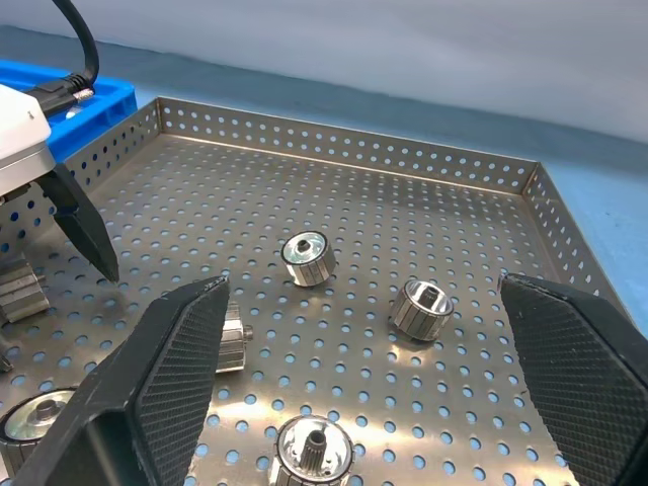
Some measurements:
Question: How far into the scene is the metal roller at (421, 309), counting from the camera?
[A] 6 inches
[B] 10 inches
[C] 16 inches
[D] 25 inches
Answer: B

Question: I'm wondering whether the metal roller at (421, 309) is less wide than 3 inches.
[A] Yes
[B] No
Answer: A

